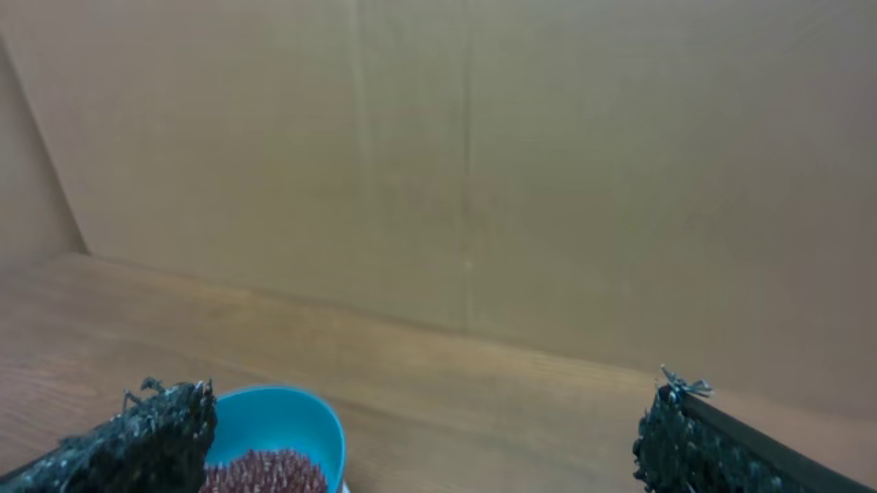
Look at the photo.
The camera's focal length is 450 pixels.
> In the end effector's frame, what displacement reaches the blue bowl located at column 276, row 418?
Left by 14.8 centimetres, down by 24.4 centimetres and forward by 23.2 centimetres.
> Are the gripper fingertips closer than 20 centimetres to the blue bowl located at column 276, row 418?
No.
